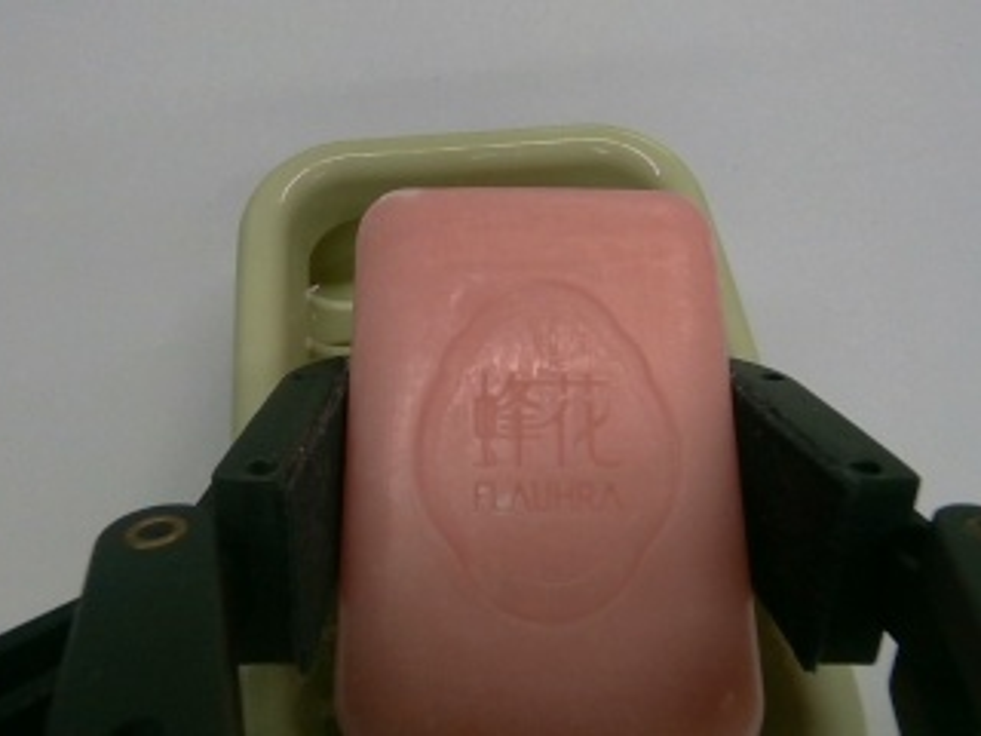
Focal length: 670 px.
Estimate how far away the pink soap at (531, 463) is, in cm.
8.3
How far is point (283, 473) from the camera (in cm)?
6.8
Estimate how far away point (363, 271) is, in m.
0.089
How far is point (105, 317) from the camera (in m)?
0.143
